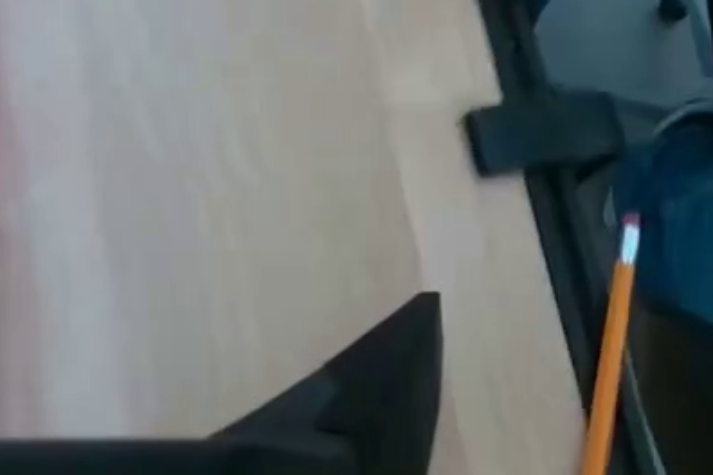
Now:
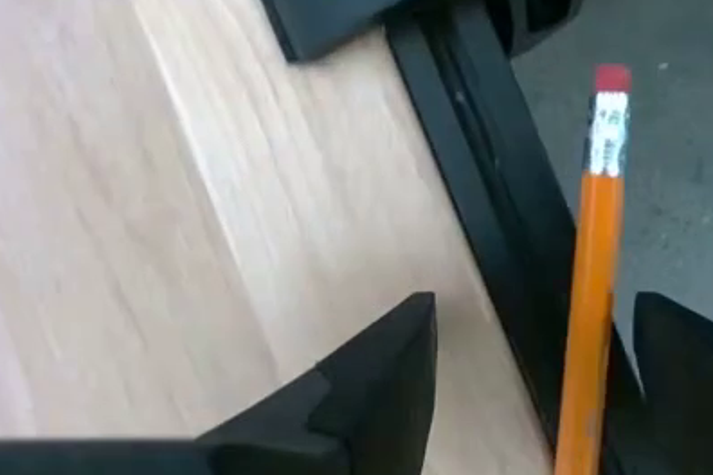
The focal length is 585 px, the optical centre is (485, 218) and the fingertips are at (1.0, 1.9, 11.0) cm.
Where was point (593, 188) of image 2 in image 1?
[621, 270]
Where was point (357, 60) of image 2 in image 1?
[507, 181]
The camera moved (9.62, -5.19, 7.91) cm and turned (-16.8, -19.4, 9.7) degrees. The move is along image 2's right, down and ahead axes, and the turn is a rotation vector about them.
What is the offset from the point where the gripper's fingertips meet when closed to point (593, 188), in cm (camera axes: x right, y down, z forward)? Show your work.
In image 1: (621, 270)
Lens distortion: small
Corrected for the turn = (621, 270) rotated by (16.8, 19.4, -9.7) degrees = (857, 42)
Shift in x = 857 - 593 = 264 px
Pixels from centre = 857 - 485 = 372 px
Depth = (focal length * move right - pixels from centre * move ahead) / shift = (585 * 9.62 - 372 * 7.91) / 264 = (5627.7 - 2942.52) / 264 = 2685.18 / 264 = 10.2 cm
Right of the camera = (x - centre x) * depth / focal length = (593 - 485) * 10.2 / 585 = 1.9 cm
Down from the camera = (y - centre y) * depth / focal length = (188 - 218) * 10.2 / 585 = -0.5 cm
Offset = (right, down, depth) - fingertips = (1.9, -0.5, 10.2) - (1.0, 1.9, 11.0) = (0.9, -2.4, -0.8) cm
Between the fingers? no
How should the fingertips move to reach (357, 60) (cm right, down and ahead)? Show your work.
In image 1: (507, 181)
Lens distortion: small
Corrected for the turn = (507, 181) rotated by (16.8, 19.4, -9.7) degrees = (702, -33)
Shift in x = 702 - 357 = 345 px
Pixels from centre = 702 - 485 = 217 px
Depth = (focal length * move right - pixels from centre * move ahead) / shift = (585 * 9.62 - 217 * 7.91) / 345 = (5627.7 - 1716.47) / 345 = 3911.23 / 345 = 11.3 cm
Right of the camera = (x - centre x) * depth / focal length = (357 - 485) * 11.3 / 585 = -2.5 cm
Down from the camera = (y - centre y) * depth / focal length = (60 - 218) * 11.3 / 585 = -3.1 cm
Offset = (right, down, depth) - fingertips = (-2.5, -3.1, 11.3) - (1.0, 1.9, 11.0) = (-3.5, -5.0, 0.3) cm
Between the fingers? no
